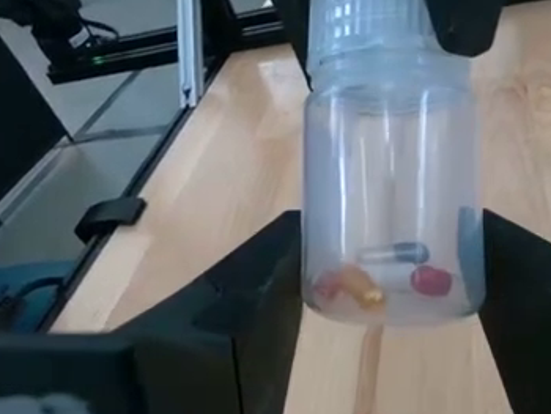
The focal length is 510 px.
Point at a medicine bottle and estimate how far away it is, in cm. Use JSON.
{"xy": [392, 273], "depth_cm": 8.2}
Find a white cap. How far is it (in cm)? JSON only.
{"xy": [369, 7], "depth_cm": 9.0}
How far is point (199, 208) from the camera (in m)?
0.399
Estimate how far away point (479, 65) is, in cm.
44.8
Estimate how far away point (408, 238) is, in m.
0.082
